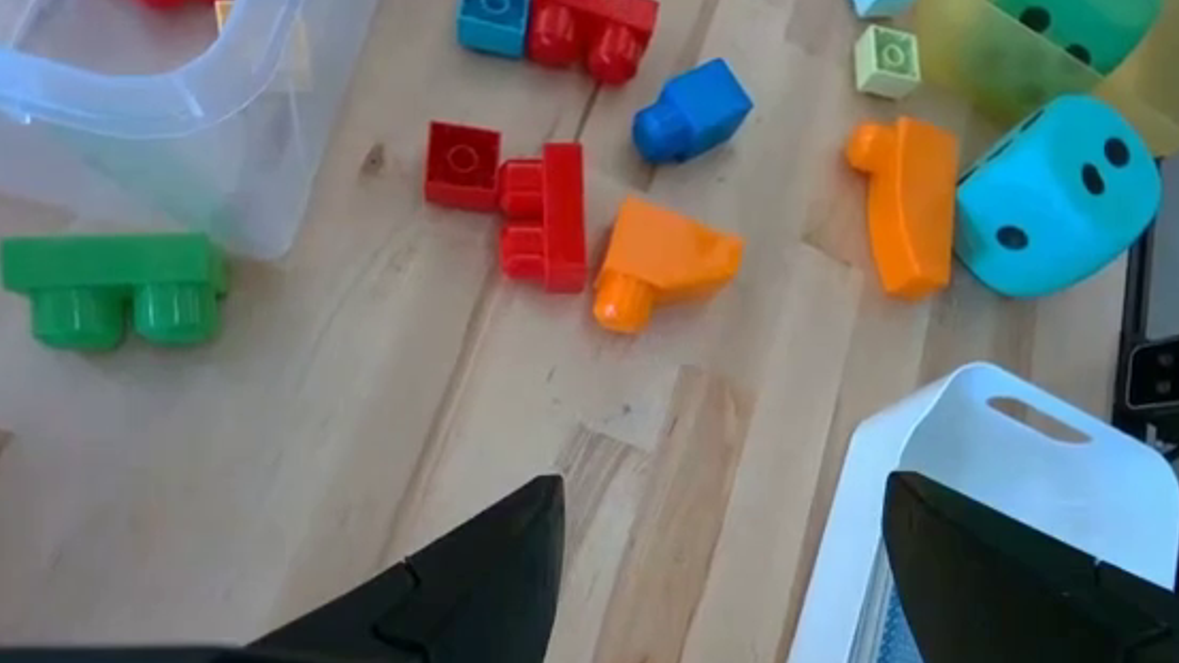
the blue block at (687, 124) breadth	38 mm
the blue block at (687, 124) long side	63 mm
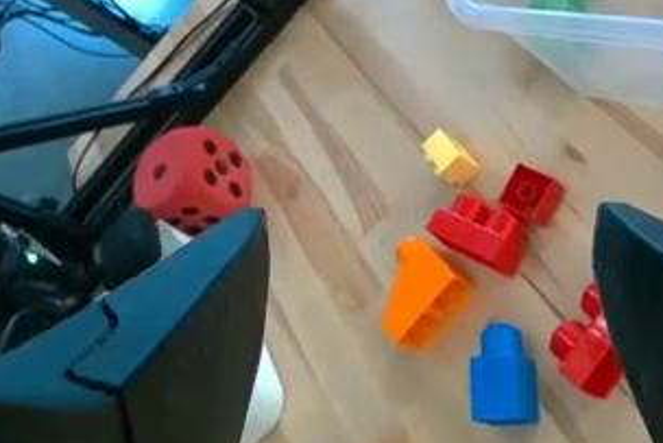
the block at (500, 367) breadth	40 mm
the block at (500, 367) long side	59 mm
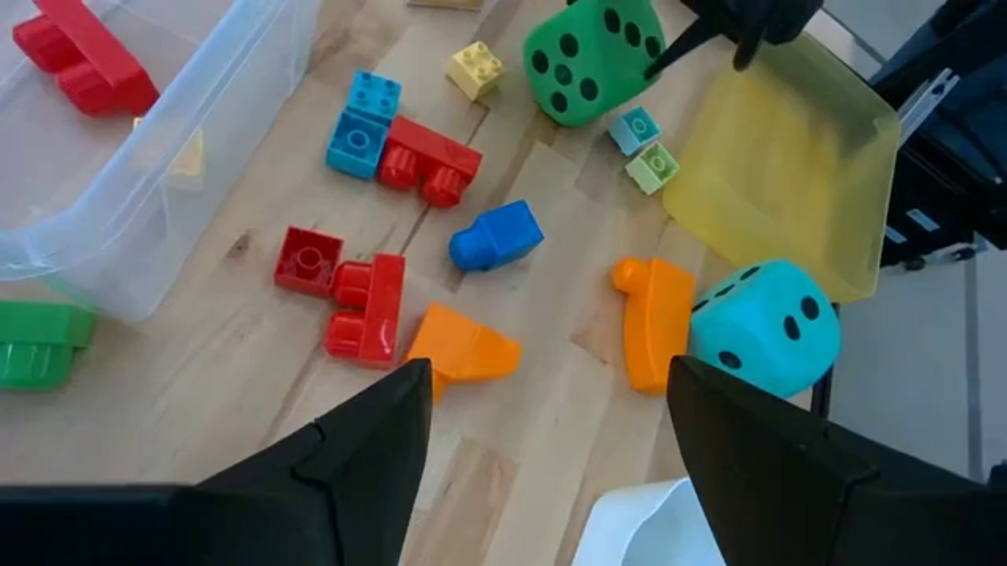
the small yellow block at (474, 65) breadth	36 mm
